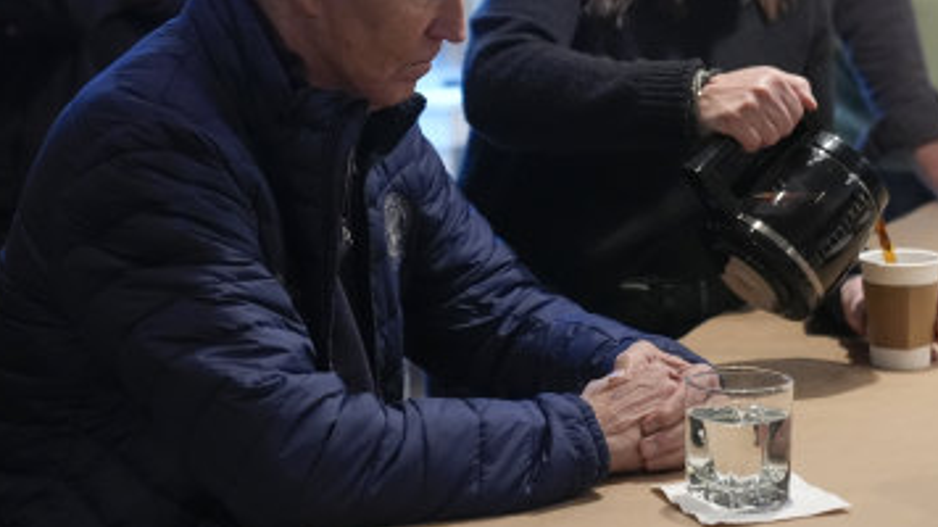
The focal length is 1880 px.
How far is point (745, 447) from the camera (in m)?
1.616
